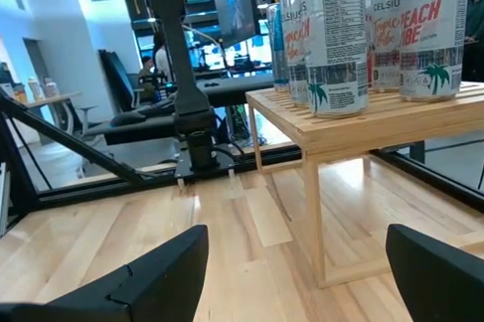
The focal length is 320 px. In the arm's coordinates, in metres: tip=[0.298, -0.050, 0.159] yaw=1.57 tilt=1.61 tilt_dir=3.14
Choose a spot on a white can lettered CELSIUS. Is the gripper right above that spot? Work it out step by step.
White can lettered CELSIUS: pixel (389, 14)
Spot straight below the gripper: below the picture
Gap right in the picture ≈ 0.137 m
Gap up in the picture ≈ 0.310 m
Picture right, in the arm's axes = (cos(yaw), sin(yaw)) = (cos(1.57), sin(1.57)) = (0.001, 1.000)
Picture up, in the arm's axes = (-sin(yaw), cos(yaw)) = (-1.000, 0.001)
Move = gap right × picture right + gap up × picture up = 0.137 × (0.001, 1.000) + 0.310 × (-1.000, 0.001) = (-0.310, 0.137) m
Target = tip + move = (0.298, -0.050) + (-0.310, 0.137) = (-0.012, 0.087) m
Length of the move = √((-0.310)² + 0.137²) = 0.339 m
Lined up (within 0.02 m)? 0.339 ≥ 0.02, so no
